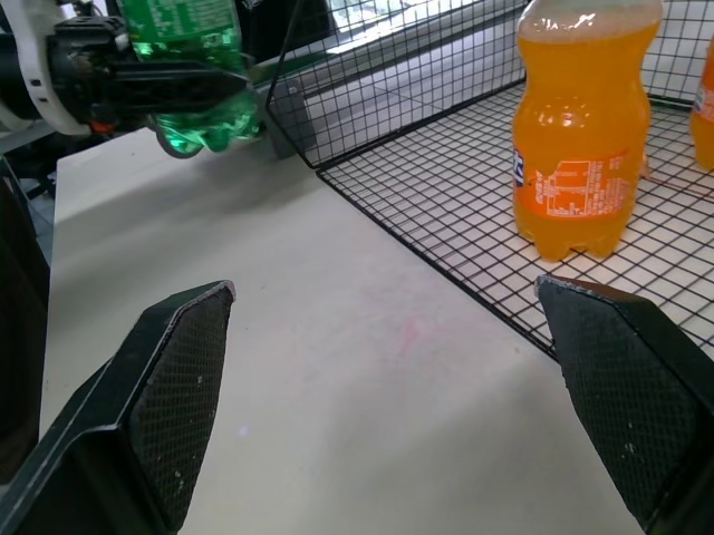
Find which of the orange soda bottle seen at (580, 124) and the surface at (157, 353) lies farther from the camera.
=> the orange soda bottle seen at (580, 124)
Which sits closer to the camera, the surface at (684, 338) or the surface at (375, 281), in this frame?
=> the surface at (684, 338)
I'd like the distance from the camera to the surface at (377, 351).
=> about 22.1 centimeters
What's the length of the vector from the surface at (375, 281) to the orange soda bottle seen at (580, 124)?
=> about 13.4 centimeters
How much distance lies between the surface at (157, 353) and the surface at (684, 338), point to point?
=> about 8.0 centimeters
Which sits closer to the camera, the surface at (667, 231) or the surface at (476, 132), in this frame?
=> the surface at (667, 231)
